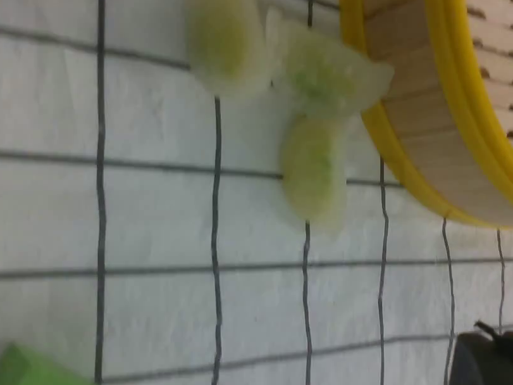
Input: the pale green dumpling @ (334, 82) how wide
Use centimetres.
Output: Just about 3.3 centimetres.
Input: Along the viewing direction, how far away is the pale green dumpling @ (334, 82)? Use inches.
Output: About 9.9 inches.
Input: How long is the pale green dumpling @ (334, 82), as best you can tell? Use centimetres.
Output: I'd say 5.3 centimetres.
